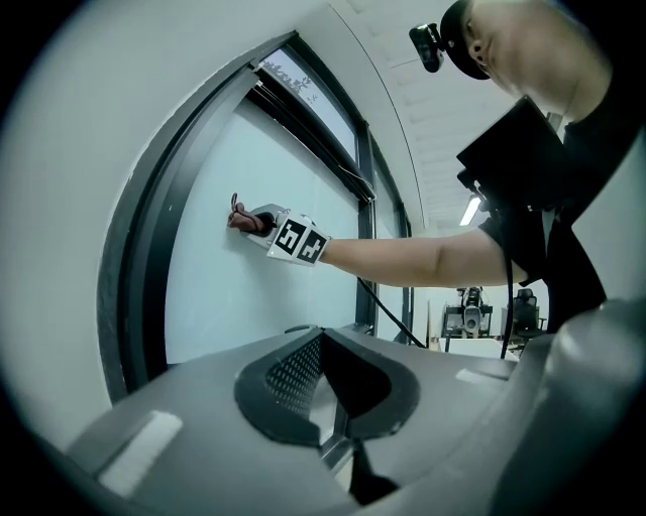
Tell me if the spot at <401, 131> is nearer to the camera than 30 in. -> Nope.
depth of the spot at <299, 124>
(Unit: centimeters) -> 44.7 cm.
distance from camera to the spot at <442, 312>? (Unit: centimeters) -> 259.7 cm.
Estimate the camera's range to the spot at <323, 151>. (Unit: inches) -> 22.0 in.
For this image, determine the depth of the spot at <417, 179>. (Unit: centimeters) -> 195.2 cm.
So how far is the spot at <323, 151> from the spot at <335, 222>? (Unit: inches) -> 12.4 in.
